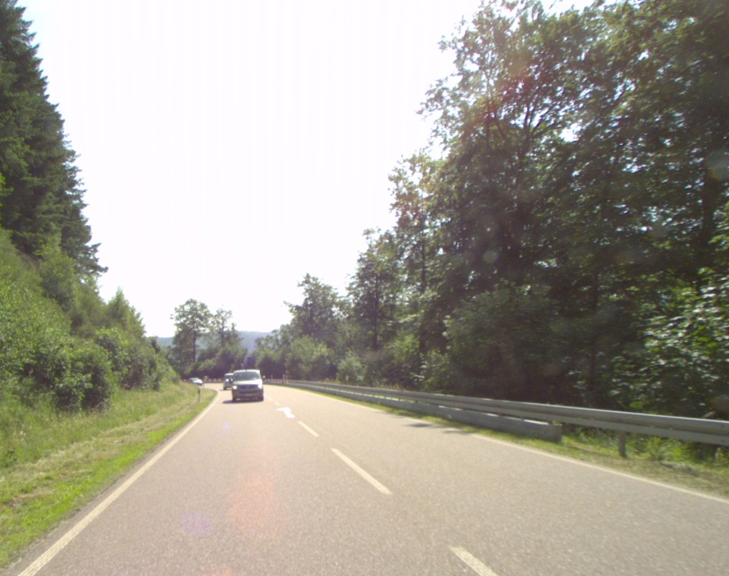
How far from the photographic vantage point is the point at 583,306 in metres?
31.8

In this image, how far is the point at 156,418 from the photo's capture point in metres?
18.3

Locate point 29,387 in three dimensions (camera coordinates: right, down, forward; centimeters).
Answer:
(-1018, 283, 1314)

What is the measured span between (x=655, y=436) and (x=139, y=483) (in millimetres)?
8018

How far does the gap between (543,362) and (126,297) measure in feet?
105

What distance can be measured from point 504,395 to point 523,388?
8.01 feet

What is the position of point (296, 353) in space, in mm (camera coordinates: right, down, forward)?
(-9142, 8426, 65077)

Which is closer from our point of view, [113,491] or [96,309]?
[113,491]

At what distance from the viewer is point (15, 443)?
943 centimetres

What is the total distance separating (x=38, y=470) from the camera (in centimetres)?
768

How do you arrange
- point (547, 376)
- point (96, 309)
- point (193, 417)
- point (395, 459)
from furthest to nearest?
point (96, 309), point (193, 417), point (547, 376), point (395, 459)

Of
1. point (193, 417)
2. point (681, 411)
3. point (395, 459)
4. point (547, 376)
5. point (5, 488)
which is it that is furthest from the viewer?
point (193, 417)

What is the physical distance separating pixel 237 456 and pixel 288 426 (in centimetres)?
555

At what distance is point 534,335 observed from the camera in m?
18.0

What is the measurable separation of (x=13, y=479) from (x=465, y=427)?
1143cm

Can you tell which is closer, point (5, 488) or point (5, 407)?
point (5, 488)

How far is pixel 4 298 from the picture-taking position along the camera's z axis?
11.3 metres

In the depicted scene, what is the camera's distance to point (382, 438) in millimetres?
12446

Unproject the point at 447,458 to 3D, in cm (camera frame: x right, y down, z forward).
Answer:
(151, 323, 965)

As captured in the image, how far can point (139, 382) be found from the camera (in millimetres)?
27080

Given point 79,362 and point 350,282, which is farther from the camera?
point 350,282

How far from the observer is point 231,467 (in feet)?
28.0

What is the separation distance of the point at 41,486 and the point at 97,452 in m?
3.49
